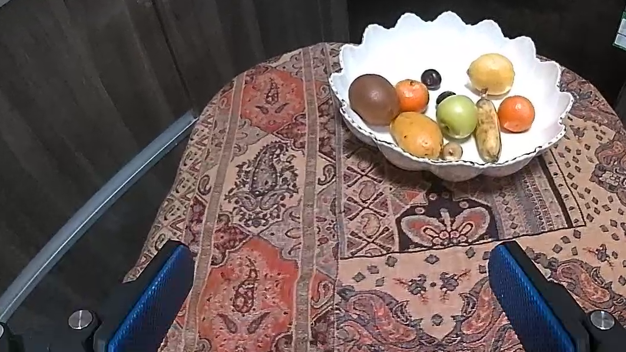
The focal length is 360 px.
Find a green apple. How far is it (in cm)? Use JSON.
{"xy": [454, 118], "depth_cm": 37.8}
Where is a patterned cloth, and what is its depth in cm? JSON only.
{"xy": [287, 271], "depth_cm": 31.3}
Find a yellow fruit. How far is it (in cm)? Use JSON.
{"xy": [490, 74], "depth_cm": 42.0}
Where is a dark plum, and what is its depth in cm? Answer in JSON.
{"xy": [430, 79], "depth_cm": 45.9}
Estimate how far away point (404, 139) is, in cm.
37.3
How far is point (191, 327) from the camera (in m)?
0.272
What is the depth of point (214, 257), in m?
0.326
